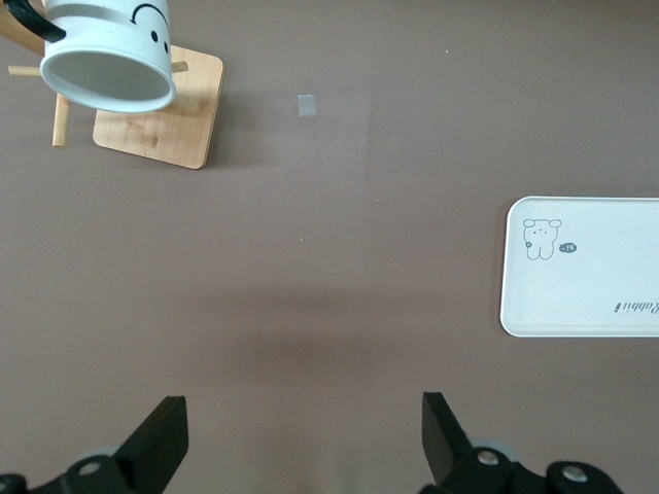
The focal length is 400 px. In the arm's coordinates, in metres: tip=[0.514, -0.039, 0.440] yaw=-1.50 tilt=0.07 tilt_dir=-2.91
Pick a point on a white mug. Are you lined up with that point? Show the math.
White mug: pixel (88, 66)
Going straight down, the gripper lands at: (323, 247)
Error right in the picture ~ -0.182 m
Error up in the picture ~ 0.189 m
Picture right, in the arm's axes = (cos(yaw), sin(yaw)) = (cos(-1.50), sin(-1.50)) = (0.071, -0.997)
Picture up, in the arm's axes = (-sin(yaw), cos(yaw)) = (0.997, 0.071)
Move = error right * picture right + error up * picture up = -0.182 * (0.071, -0.997) + 0.189 * (0.997, 0.071) = (0.176, 0.195) m
New position = tip + move = (0.514, -0.039) + (0.176, 0.195) = (0.690, 0.156) m
Distance to move = sqrt(0.176**2 + 0.195**2) = 0.263 m
Lined up (within 0.02 m)? 0.263 >= 0.02, so no
